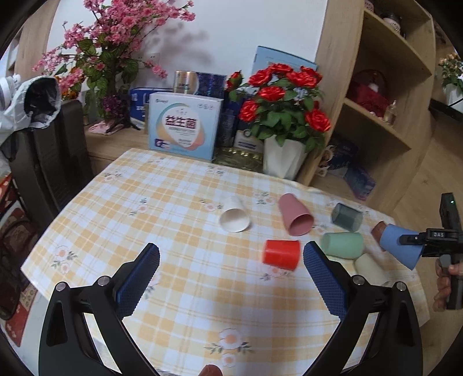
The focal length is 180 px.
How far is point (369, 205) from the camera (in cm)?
65.9
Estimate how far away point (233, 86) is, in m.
0.516
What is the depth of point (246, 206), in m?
0.466
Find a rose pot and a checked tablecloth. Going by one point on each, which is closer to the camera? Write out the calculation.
Rose pot: at (284, 162), depth ≈ 56.6 cm
Checked tablecloth: at (162, 208), depth ≈ 39.8 cm
Compare the depths: 39.8 < 56.6
Closer to the camera: checked tablecloth
